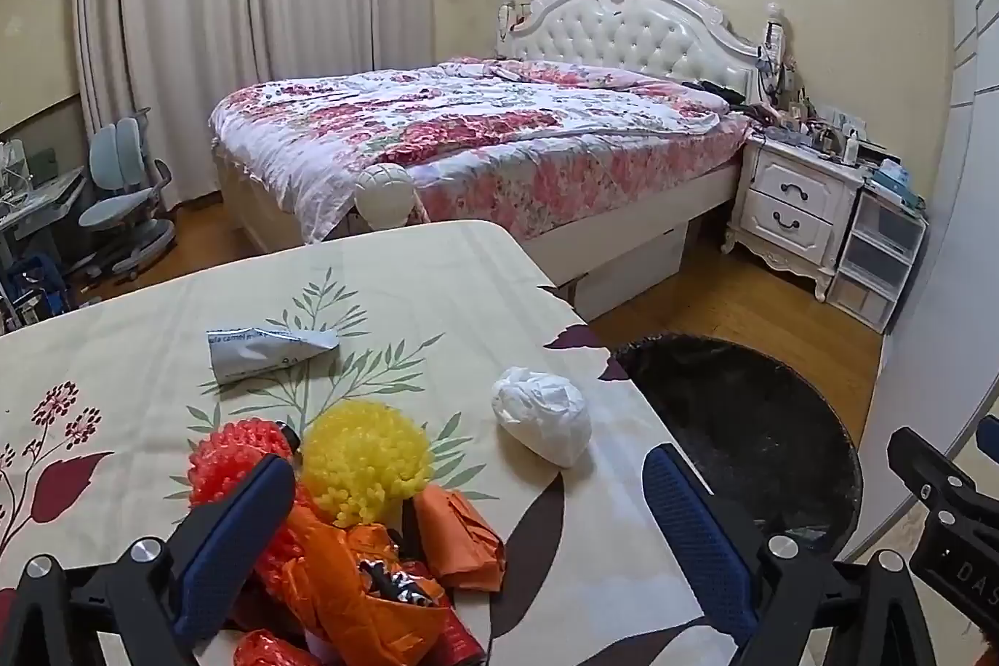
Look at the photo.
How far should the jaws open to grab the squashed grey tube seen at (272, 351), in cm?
approximately 3.1cm
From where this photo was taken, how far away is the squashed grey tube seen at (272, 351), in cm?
approximately 27.4cm
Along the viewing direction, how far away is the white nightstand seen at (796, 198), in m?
approximately 1.352m
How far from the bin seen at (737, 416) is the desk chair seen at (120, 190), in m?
approximately 2.766m
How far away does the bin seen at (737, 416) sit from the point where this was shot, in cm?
approximately 38.9cm
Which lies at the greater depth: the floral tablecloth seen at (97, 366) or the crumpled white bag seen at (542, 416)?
the floral tablecloth
